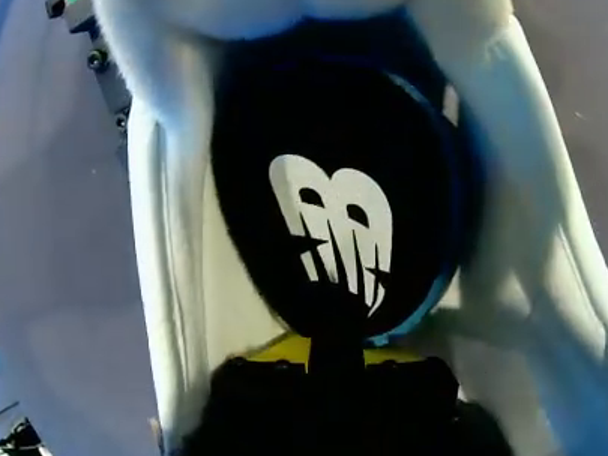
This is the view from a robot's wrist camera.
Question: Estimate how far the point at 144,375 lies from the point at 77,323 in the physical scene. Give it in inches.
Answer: 2.4 inches

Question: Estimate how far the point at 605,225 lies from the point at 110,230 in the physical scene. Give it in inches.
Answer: 10.5 inches

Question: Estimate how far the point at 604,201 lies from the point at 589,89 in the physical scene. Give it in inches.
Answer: 2.4 inches

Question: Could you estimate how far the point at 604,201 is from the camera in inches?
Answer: 4.2 inches

